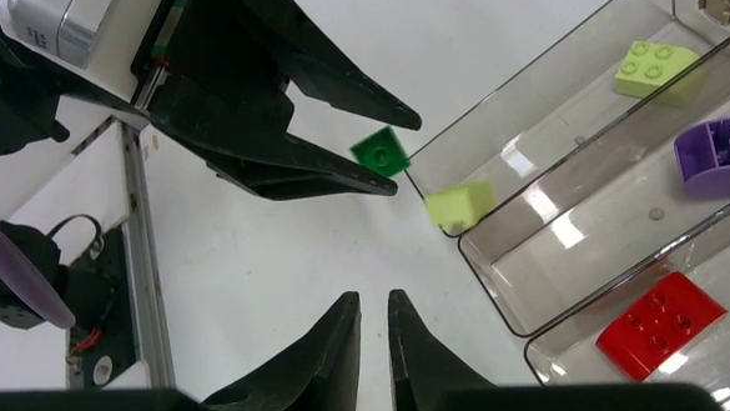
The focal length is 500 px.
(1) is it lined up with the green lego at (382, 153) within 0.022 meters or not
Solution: no
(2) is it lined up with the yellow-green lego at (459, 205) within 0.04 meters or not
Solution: no
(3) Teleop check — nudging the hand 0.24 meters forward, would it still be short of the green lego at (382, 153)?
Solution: no
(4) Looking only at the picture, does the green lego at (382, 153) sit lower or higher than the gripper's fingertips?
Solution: In the picture, the green lego at (382, 153) appears higher than the gripper's fingertips.
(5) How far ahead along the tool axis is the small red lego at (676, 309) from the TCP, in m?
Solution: In the pointing direction, the distance still to close between the jaws and the small red lego at (676, 309) is 0.054 meters.
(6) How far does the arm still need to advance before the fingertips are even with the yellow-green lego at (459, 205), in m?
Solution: The remaining forward travel before the fingers are even with the yellow-green lego at (459, 205) is 0.123 meters.
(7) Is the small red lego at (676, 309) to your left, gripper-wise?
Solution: no
